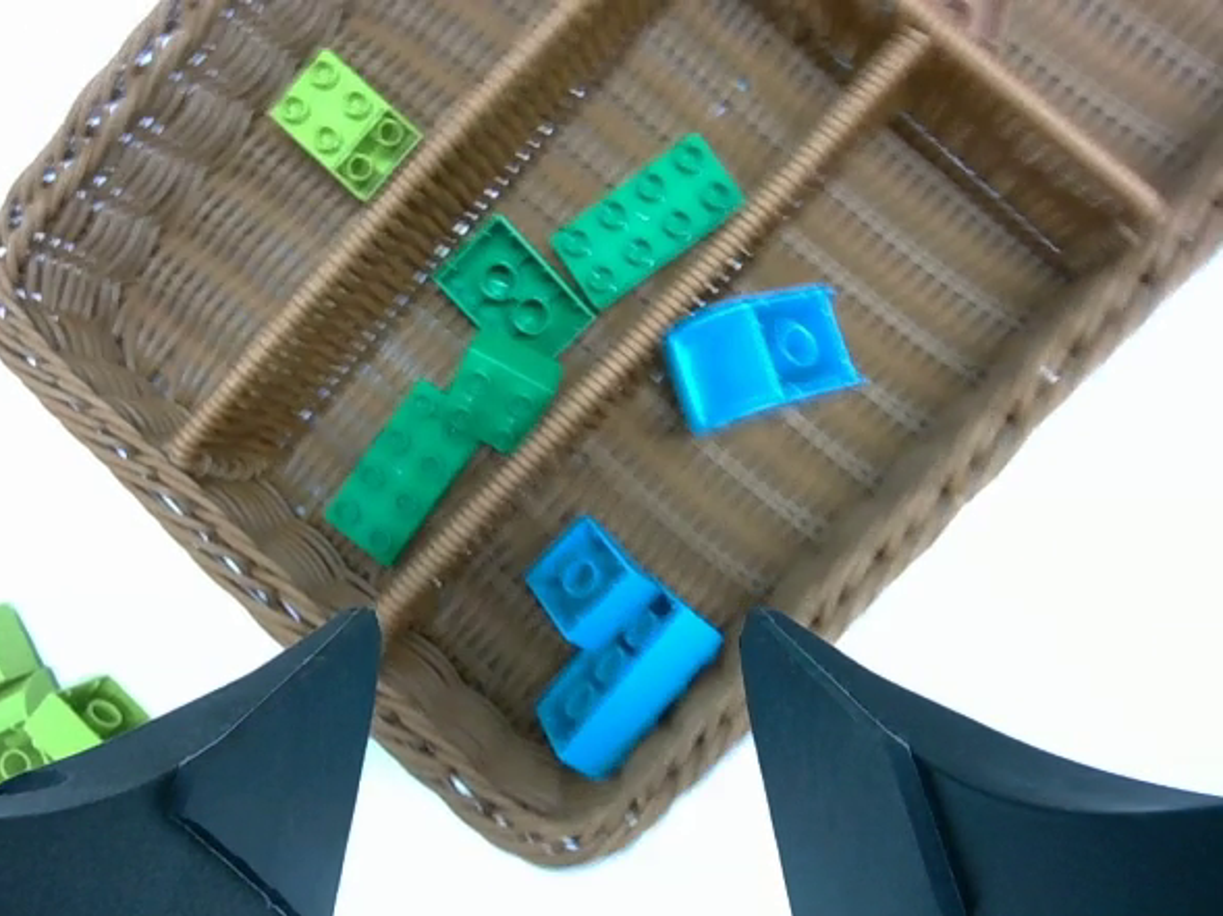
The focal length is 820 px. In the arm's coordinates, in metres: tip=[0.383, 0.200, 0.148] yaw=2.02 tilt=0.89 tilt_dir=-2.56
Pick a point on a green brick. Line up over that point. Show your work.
Green brick: pixel (680, 196)
Where the gripper would land: (619, 585)
Error right in the image ≈ 0.020 m
Error up in the image ≈ 0.134 m
Image right, in the arm's axes = (cos(yaw), sin(yaw)) = (cos(2.02), sin(2.02)) = (-0.434, 0.901)
Image up, in the arm's axes = (-sin(yaw), cos(yaw)) = (-0.901, -0.434)
Move = error right × image right + error up × image up = 0.020 × (-0.434, 0.901) + 0.134 × (-0.901, -0.434) = (-0.129, -0.040) m
Target = tip + move = (0.383, 0.200) + (-0.129, -0.040) = (0.254, 0.160) m
Distance to move = √((-0.129)² + (-0.040)²) = 0.135 m
Lined up already (within 0.02 m)? 0.135 ≥ 0.02, so no
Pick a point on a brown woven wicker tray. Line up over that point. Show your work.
Brown woven wicker tray: pixel (999, 181)
Where the gripper would land: (619, 585)
Error right in the image ≈ 0.124 m
Error up in the image ≈ 0.131 m
Image right, in the arm's axes = (cos(yaw), sin(yaw)) = (cos(2.02), sin(2.02)) = (-0.434, 0.901)
Image up, in the arm's axes = (-sin(yaw), cos(yaw)) = (-0.901, -0.434)
Move = error right × image right + error up × image up = 0.124 × (-0.434, 0.901) + 0.131 × (-0.901, -0.434) = (-0.172, 0.055) m
Target = tip + move = (0.383, 0.200) + (-0.172, 0.055) = (0.211, 0.255) m
Distance to move = √((-0.172)² + 0.055²) = 0.181 m
Lined up already (within 0.02 m)? 0.181 ≥ 0.02, so no
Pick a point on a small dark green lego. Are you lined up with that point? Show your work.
Small dark green lego: pixel (422, 447)
Where the gripper would land: (619, 585)
Error right in the image ≈ -0.074 m
Error up in the image ≈ 0.048 m
Image right, in the arm's axes = (cos(yaw), sin(yaw)) = (cos(2.02), sin(2.02)) = (-0.434, 0.901)
Image up, in the arm's axes = (-sin(yaw), cos(yaw)) = (-0.901, -0.434)
Move = error right × image right + error up × image up = -0.074 × (-0.434, 0.901) + 0.048 × (-0.901, -0.434) = (-0.011, -0.088) m
Target = tip + move = (0.383, 0.200) + (-0.011, -0.088) = (0.372, 0.112) m
Distance to move = √((-0.011)² + (-0.088)²) = 0.089 m
Lined up (within 0.02 m)? 0.089 ≥ 0.02, so no
